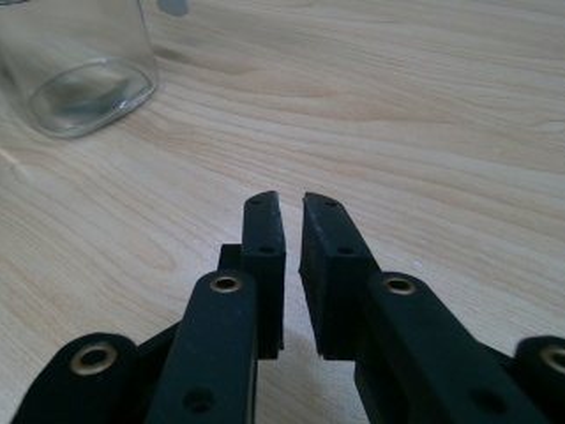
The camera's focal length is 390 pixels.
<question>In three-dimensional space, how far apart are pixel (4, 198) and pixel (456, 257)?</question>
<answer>~196 millimetres</answer>
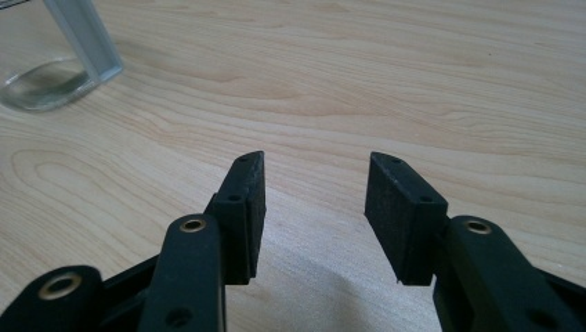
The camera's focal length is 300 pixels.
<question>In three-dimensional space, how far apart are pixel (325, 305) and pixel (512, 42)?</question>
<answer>~298 millimetres</answer>
